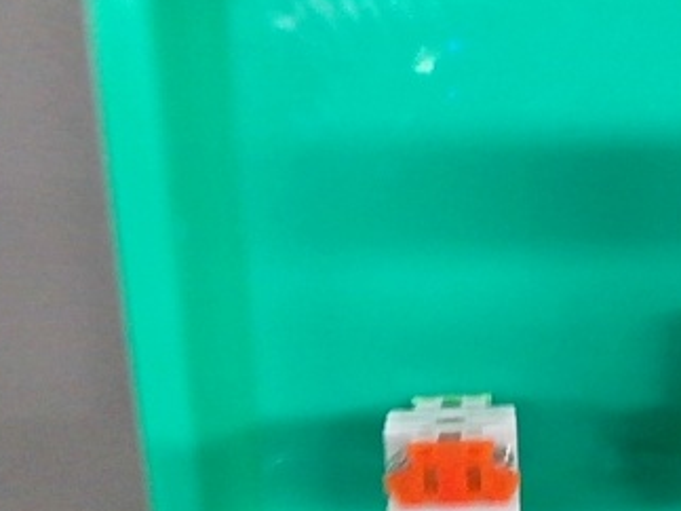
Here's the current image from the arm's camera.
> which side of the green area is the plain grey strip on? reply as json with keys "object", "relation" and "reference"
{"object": "grey strip", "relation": "to the left of", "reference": "green area"}
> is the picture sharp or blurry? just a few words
pretty blurry and grainy
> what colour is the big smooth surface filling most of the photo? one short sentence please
it's a bright teal green.
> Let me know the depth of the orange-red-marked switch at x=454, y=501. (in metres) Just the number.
0.218
